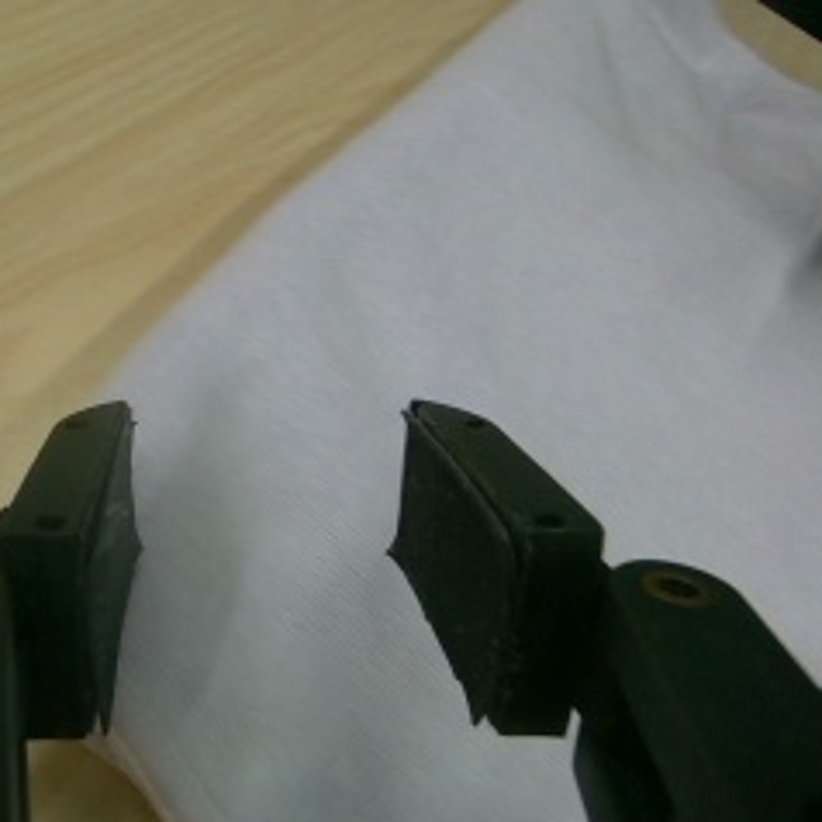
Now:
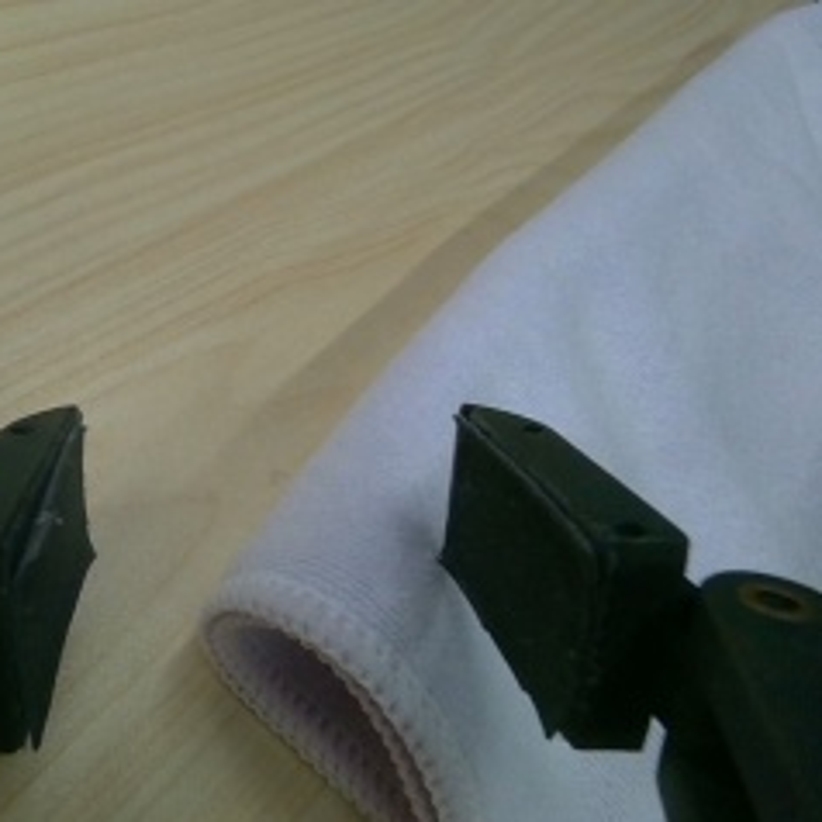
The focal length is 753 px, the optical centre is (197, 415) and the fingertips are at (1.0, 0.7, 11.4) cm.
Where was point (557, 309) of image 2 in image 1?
[319, 265]
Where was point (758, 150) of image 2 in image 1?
[551, 78]
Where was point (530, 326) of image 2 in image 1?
[292, 285]
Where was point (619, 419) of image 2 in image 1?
[388, 371]
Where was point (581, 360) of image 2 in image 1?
[345, 312]
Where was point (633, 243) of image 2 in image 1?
[404, 191]
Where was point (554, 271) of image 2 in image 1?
[316, 228]
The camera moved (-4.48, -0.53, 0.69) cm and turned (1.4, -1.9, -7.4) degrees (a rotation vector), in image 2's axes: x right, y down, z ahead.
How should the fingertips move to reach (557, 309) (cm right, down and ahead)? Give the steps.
Same point in image 1: (319, 265)
Lens distortion: small
Without the rotation = (319, 265) rotated by (-1.4, 1.9, 7.4) degrees = (361, 302)
Parallax in x = 361 − 557 = -196 px
Pixels from centre = 361 − 197 = 164 px
Depth = (focal length × move right − pixels from centre × move ahead) / parallax = (753 × (-4.48) − 164 × 0.69) / (-196) = (-3373.44 − 113.16) / (-196) = -3486.6 / (-196) = 17.8 cm
Right of the camera = (x − centre x) × depth / focal length = (557 − 197) × 17.8 / 753 = 8.5 cm
Down from the camera = (y − centre y) × depth / focal length = (309 − 415) × 17.8 / 753 = -2.5 cm
From the fingertips = (right, down, depth) − fingertips = (8.5, -2.5, 17.8) − (1.0, 0.7, 11.4) = (7.5, -3.2, 6.4) cm
Is that point where the fingertips would close? no
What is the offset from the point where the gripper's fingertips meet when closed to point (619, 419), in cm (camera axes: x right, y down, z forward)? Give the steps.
Same point in image 1: (388, 371)
Lens distortion: small
Without the rotation = (388, 371) rotated by (-1.4, 1.9, 7.4) degrees = (418, 416)
Parallax in x = 418 − 619 = -201 px
Pixels from centre = 418 − 197 = 221 px
Depth = (focal length × move right − pixels from centre × move ahead) / parallax = (753 × (-4.48) − 221 × 0.69) / (-201) = (-3373.44 − 152.49) / (-201) = -3525.93 / (-201) = 17.5 cm
Right of the camera = (x − centre x) × depth / focal length = (619 − 197) × 17.5 / 753 = 9.8 cm
Down from the camera = (y − centre y) × depth / focal length = (419 − 415) × 17.5 / 753 = 0.1 cm
From the fingertips = (right, down, depth) − fingertips = (9.8, 0.1, 17.5) − (1.0, 0.7, 11.4) = (8.8, -0.6, 6.1) cm
Is that point where the fingertips would close? no
